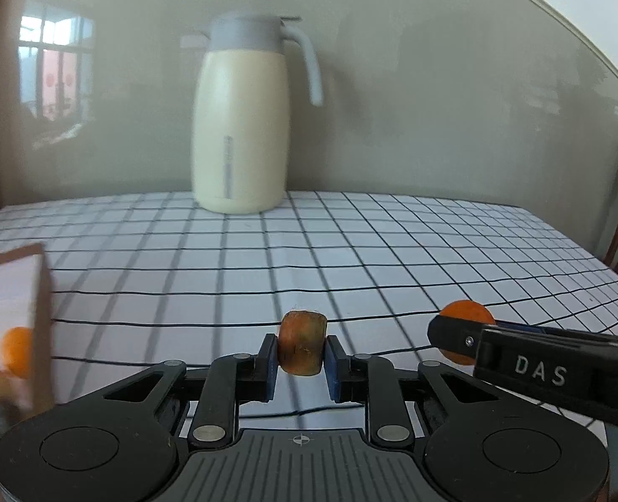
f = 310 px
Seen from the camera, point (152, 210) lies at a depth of 15.7in.
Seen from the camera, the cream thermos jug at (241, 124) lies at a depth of 13.8in.
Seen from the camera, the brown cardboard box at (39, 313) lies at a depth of 6.0in.
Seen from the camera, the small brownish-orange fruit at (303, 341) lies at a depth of 5.1in.
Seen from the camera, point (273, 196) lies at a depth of 16.6in.
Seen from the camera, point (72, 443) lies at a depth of 1.7in.
